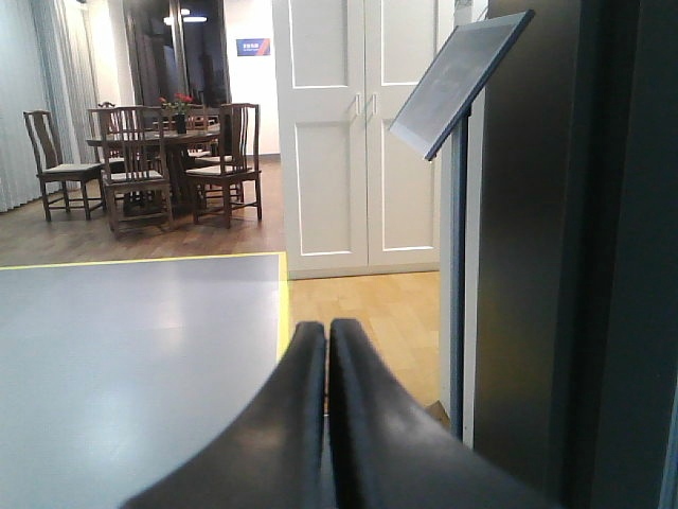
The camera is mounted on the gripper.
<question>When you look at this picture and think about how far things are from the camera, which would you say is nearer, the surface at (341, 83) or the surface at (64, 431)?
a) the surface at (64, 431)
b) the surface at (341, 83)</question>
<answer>a) the surface at (64, 431)</answer>
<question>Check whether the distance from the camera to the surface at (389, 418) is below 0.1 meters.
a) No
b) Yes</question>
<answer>b) Yes</answer>
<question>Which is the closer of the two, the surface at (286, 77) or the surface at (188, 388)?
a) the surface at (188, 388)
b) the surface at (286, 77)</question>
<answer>a) the surface at (188, 388)</answer>
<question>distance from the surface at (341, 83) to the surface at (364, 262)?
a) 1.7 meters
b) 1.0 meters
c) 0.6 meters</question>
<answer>b) 1.0 meters</answer>
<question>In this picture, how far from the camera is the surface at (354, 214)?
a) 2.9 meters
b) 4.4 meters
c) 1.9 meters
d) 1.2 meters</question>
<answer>a) 2.9 meters</answer>
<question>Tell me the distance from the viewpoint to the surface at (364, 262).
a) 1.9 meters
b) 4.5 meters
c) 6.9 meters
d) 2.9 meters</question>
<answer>d) 2.9 meters</answer>
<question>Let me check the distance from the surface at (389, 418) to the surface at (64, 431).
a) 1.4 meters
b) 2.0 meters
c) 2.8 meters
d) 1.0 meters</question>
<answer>b) 2.0 meters</answer>
